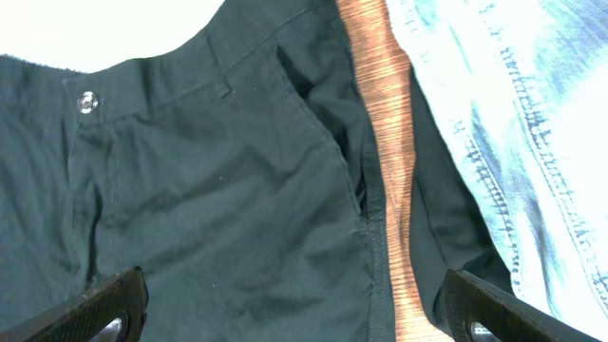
Since the small round button at column 87, row 103 won't move, the dark cloth at column 205, row 183 must go to the left in the image to meet it.
Vertical direction in the photo, the dark cloth at column 205, row 183 to the small round button at column 87, row 103: up.
